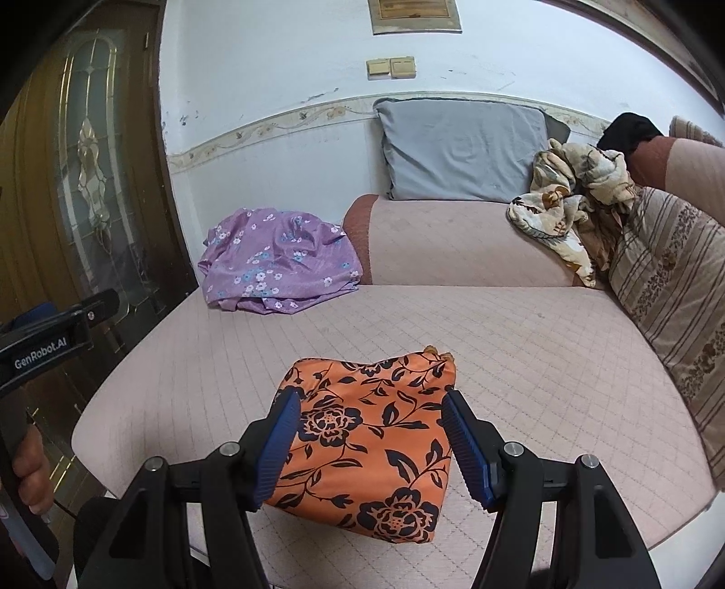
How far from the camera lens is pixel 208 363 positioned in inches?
20.53

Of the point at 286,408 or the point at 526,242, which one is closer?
the point at 286,408

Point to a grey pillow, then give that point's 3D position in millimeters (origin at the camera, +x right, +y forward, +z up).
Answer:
[461, 150], at (301, 728, 532)

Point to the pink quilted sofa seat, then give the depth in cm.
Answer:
(520, 362), 44.9 cm

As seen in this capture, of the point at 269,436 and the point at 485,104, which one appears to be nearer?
the point at 269,436

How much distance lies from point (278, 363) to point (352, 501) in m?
0.33

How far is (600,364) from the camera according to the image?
39.8 centimetres

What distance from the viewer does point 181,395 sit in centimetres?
43.8

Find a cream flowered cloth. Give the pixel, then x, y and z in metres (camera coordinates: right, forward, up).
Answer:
(571, 204), at (0.600, 0.605, 0.337)

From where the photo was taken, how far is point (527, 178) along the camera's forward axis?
2.334 feet

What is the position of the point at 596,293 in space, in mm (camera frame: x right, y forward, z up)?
(687, 623, 76)

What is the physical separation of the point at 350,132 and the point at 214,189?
68.3 cm

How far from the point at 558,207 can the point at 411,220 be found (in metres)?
0.45

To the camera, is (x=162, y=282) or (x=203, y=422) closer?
(x=203, y=422)

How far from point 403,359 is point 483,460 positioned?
0.34 metres

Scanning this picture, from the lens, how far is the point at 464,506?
0.25 meters

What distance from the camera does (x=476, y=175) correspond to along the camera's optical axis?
2.454 feet

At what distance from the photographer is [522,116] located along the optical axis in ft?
2.07

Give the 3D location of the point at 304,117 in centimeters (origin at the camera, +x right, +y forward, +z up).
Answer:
(-23.6, 84.6, 76.9)

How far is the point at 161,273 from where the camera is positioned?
1022mm

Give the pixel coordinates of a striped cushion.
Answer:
(675, 290)
